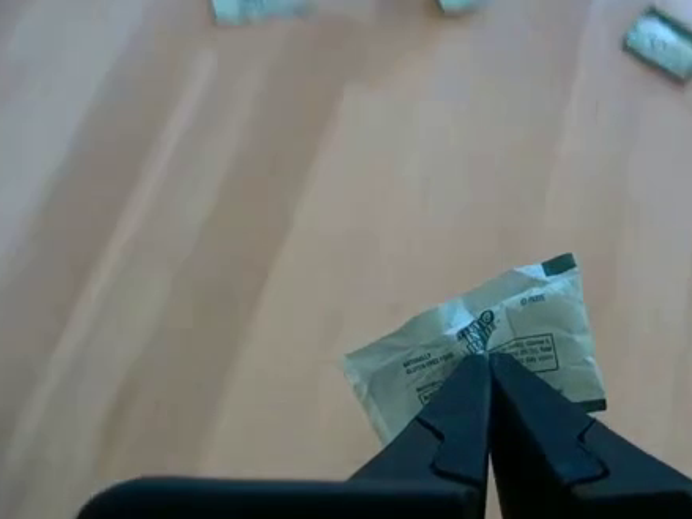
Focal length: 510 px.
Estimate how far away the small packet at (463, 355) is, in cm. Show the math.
True size ≈ 5.1 cm
Opposite edges: (351, 379), (590, 330)
Apparent size = √((590 - 351)² + (379 - 330)²) = 244 px
Depth = focal length · true size / apparent size = 510 · 5.1 / 244 = 10.7 cm
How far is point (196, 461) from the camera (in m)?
0.253
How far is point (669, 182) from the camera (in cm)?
32.1
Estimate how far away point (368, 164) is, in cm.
30.9
